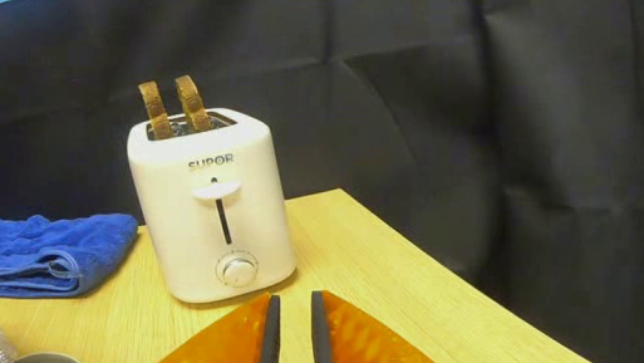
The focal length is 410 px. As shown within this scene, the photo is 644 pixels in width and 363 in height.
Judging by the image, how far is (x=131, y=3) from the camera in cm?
43.3

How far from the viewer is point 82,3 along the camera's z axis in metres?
0.40

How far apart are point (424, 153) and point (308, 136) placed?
179 millimetres

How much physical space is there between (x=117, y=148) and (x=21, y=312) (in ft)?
0.92

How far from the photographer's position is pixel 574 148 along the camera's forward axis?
41.5 cm

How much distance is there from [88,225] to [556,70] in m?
0.61

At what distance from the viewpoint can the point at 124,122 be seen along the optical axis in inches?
19.06

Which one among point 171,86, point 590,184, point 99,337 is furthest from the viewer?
point 171,86

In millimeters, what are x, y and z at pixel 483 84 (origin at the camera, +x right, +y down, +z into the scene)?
(220, -139, 494)

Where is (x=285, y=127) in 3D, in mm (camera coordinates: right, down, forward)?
(-54, -90, 590)

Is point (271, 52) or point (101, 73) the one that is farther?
point (271, 52)

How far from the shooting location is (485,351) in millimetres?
245

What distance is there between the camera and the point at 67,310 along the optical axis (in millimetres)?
323

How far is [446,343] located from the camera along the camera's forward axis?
0.26 metres

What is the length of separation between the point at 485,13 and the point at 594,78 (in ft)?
0.57

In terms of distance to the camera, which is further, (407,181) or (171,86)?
(407,181)

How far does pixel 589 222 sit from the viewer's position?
420 millimetres

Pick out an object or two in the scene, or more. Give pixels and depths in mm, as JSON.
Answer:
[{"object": "white toaster", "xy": [214, 216], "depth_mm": 317}, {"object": "folded blue towel", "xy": [38, 251], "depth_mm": 375}, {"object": "wooden table", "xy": [440, 342], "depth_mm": 265}]
